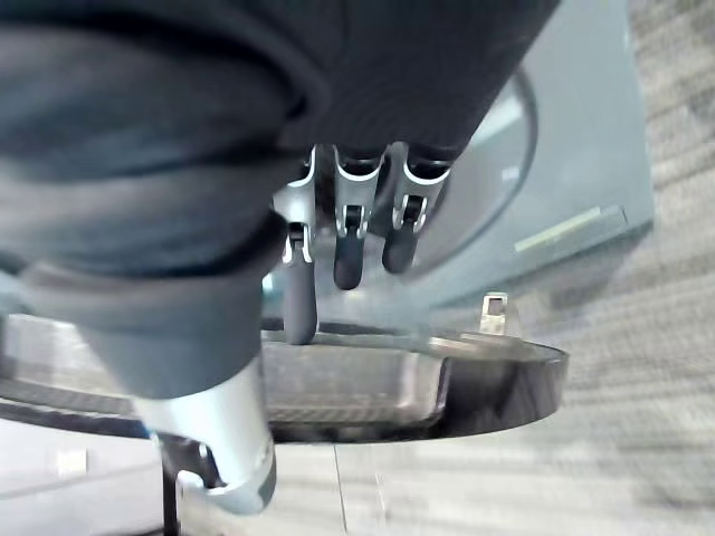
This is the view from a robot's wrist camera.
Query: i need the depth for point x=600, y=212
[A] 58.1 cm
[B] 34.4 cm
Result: B
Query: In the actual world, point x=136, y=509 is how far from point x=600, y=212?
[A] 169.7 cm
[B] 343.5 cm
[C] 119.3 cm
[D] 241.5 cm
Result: A
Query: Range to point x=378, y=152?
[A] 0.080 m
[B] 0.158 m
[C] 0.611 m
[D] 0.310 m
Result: A
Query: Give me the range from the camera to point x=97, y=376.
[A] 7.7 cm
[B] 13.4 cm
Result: B
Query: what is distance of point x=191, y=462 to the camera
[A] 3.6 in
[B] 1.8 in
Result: A
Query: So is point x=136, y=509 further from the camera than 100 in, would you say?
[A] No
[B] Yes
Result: A
